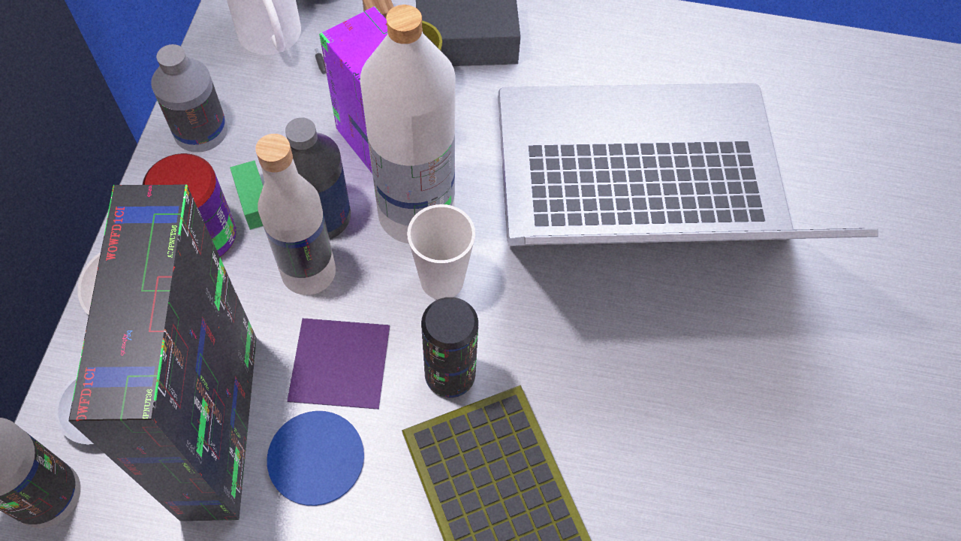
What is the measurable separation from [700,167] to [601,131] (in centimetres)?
12.3

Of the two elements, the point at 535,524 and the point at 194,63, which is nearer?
the point at 535,524

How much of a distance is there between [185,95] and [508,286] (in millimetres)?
410

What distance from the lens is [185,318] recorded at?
2.347 feet

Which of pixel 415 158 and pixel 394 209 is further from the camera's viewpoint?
pixel 394 209

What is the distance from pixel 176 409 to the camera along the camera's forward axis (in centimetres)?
68.7

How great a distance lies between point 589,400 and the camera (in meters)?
0.958

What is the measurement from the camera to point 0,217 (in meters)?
1.405

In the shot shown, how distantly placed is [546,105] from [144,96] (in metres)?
1.407

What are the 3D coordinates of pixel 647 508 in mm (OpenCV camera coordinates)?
(164, 233, 907)

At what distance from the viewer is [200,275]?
2.487 feet

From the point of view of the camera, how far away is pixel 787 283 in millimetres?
1029

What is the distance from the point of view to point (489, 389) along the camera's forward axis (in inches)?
37.83

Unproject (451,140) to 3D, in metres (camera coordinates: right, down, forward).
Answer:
(-0.029, -0.128, 0.913)

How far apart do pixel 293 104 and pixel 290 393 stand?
0.375m

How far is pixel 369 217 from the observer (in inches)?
41.53

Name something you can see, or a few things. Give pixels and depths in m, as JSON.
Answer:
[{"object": "tile", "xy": [339, 364], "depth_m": 0.967}]

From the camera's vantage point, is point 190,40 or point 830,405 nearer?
point 830,405
